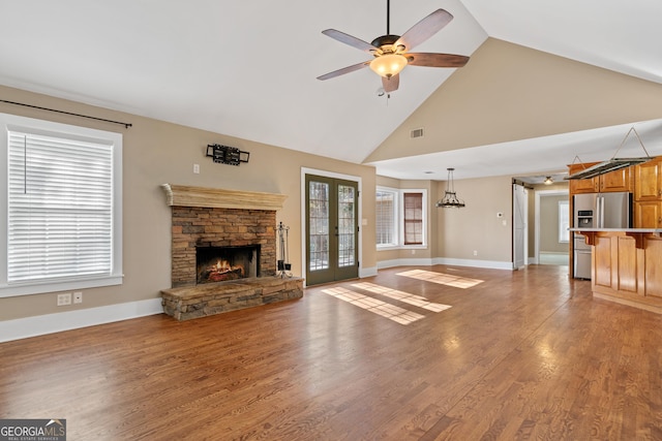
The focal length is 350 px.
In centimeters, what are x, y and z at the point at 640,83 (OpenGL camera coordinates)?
(397, 176, -452)

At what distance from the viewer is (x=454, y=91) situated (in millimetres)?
6113

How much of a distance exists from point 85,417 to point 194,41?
3496 mm

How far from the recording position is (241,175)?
18.3 ft

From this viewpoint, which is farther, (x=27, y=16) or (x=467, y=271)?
(x=467, y=271)

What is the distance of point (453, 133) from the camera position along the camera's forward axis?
6.18 metres

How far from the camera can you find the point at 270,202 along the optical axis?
18.9 ft

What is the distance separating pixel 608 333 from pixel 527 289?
2596 millimetres

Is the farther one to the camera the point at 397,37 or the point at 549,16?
the point at 549,16

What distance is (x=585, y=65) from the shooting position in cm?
490

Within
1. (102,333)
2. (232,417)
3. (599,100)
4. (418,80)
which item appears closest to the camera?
(232,417)

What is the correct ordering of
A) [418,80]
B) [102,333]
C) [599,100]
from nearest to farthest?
[102,333], [599,100], [418,80]

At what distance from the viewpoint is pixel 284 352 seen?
323 cm

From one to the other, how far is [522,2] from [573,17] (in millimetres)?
533

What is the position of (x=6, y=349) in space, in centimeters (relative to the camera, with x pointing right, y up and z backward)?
(-306, -122, -332)

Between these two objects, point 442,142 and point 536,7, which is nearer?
point 536,7

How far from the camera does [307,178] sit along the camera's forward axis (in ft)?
21.7

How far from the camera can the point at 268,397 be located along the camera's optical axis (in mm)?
2400

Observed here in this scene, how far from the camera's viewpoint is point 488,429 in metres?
2.02

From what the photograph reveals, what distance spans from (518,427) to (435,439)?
52cm

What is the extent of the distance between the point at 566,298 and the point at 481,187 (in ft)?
15.3

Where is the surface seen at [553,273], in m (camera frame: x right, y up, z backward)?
(5.33, -1.26, -8.42)

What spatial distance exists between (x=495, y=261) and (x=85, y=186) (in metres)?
9.05
